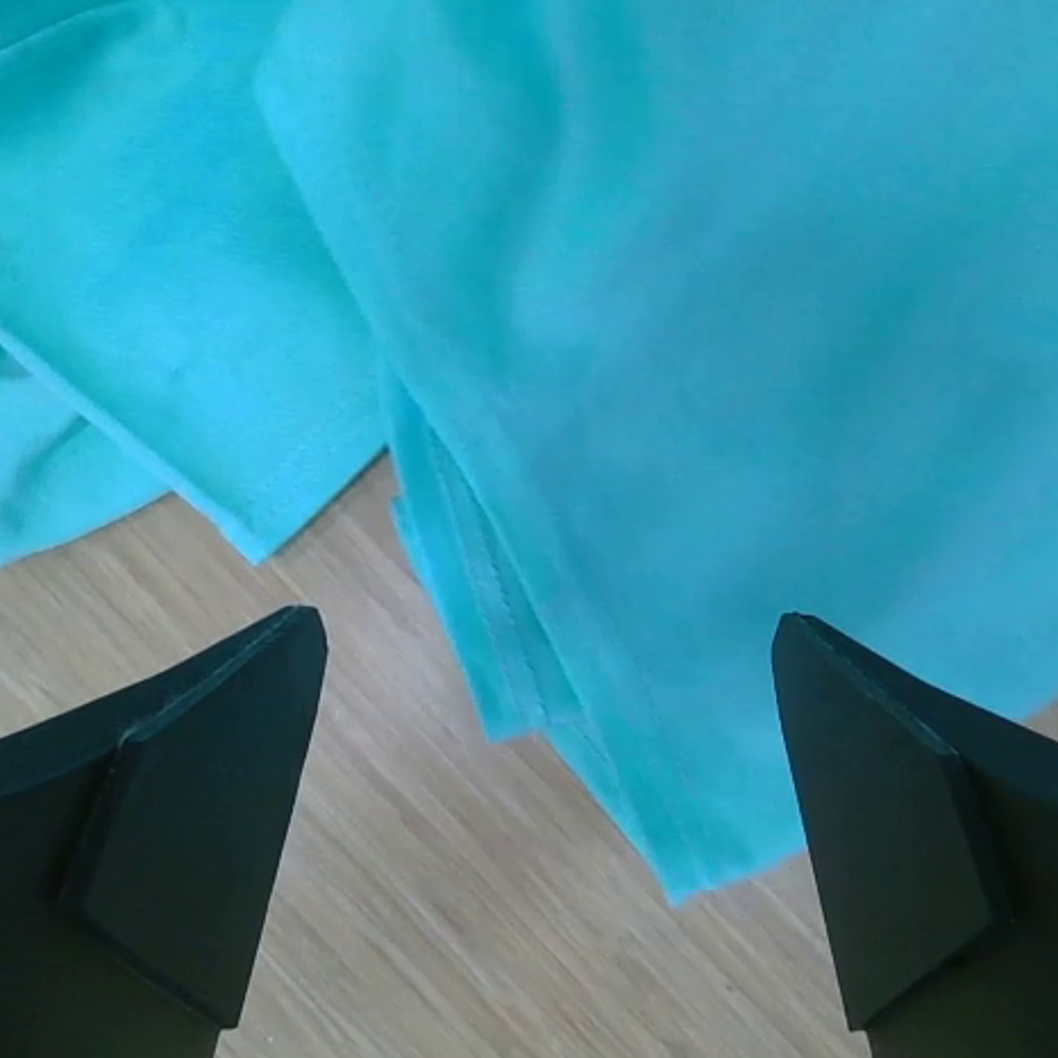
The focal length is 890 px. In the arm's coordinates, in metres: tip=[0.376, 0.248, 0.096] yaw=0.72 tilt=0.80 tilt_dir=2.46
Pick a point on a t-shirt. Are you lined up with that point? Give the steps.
T-shirt: at (784, 323)
Spot straight below the gripper: (591, 575)
Error right in the image ≈ 0.043 m
Error up in the image ≈ 0.058 m
Image right, in the arm's axes = (cos(yaw), sin(yaw)) = (cos(0.72), sin(0.72)) = (0.752, 0.659)
Image up, in the arm's axes = (-sin(yaw), cos(yaw)) = (-0.659, 0.752)
Move = error right * image right + error up * image up = 0.043 * (0.752, 0.659) + 0.058 * (-0.659, 0.752) = (-0.006, 0.072) m
Goal = tip + move = (0.376, 0.248) + (-0.006, 0.072) = (0.370, 0.320) m
Length of the move = sqrt((-0.006)^2 + 0.072^2) = 0.072 m
Lined up (within 0.02 m)? 0.072 >= 0.02, so no
